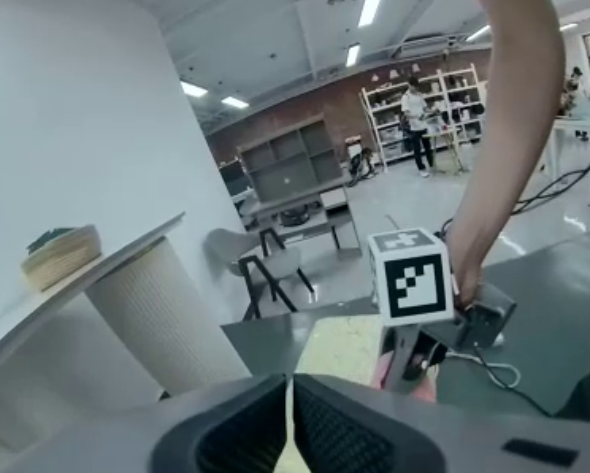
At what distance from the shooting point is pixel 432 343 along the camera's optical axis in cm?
21.2

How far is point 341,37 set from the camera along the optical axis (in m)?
3.567

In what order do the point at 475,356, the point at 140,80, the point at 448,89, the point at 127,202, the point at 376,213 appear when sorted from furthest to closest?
the point at 448,89 → the point at 376,213 → the point at 140,80 → the point at 127,202 → the point at 475,356

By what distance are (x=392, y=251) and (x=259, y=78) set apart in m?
5.341

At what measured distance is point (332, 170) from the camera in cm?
224.6

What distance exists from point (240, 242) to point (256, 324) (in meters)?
0.664

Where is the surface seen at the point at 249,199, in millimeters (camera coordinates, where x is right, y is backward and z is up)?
(-842, -4407, 705)

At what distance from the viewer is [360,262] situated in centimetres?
214.2

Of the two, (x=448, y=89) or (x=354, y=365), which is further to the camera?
(x=448, y=89)

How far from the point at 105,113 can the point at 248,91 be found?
467.7 centimetres

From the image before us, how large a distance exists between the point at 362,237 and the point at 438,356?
7.947 feet

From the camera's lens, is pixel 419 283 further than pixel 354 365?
No

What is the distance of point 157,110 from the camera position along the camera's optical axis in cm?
143.6

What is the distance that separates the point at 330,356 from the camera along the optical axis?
424 millimetres

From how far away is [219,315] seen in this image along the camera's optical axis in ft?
4.959

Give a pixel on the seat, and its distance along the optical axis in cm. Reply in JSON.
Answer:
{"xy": [338, 345], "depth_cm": 44.2}

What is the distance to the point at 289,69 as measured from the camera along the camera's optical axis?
4410 mm

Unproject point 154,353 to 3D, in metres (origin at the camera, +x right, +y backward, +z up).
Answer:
(-0.393, -0.561, -0.324)
